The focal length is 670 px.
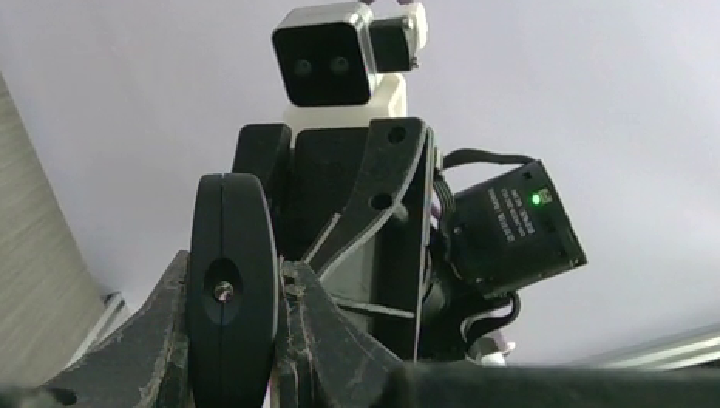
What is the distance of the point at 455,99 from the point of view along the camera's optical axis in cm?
83.2

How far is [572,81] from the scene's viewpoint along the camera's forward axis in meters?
0.835

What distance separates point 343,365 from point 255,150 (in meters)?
0.207

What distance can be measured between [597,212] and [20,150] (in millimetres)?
708

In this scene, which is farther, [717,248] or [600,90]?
[717,248]

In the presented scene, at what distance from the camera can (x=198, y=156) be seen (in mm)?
824

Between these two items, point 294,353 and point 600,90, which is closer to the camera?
point 294,353

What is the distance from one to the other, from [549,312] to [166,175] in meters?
0.527

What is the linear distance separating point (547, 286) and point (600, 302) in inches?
2.87

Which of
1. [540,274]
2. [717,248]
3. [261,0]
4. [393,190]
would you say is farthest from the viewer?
[717,248]

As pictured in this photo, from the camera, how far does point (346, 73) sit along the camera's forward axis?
0.298 m

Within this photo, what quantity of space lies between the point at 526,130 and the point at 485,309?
519 mm

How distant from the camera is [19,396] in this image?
32mm

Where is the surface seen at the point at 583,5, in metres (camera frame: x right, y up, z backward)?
(0.254, 0.231, -0.811)

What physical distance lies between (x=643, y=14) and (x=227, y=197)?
0.817 m

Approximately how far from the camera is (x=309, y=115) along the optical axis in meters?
0.311

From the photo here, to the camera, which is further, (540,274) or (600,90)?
(600,90)

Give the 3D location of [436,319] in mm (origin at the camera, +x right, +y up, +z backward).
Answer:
(38, -60, -362)

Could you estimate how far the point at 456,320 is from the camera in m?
0.367

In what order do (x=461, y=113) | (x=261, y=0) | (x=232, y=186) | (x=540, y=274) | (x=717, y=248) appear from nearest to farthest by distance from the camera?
(x=232, y=186), (x=540, y=274), (x=261, y=0), (x=461, y=113), (x=717, y=248)

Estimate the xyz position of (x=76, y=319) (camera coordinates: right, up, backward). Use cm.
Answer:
(-33.5, -13.7, -75.1)

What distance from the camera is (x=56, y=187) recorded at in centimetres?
81.6

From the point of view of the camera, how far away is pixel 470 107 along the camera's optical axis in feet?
2.742
